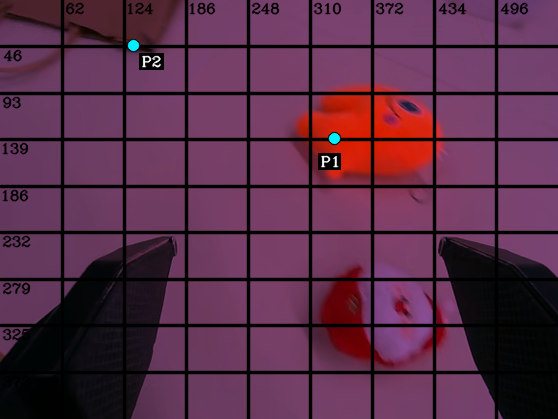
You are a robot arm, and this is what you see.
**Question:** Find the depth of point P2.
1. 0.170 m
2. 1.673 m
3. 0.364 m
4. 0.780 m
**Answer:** 3.

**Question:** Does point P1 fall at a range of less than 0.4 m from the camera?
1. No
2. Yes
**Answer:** 2.

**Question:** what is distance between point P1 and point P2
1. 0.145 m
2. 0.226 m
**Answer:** 2.

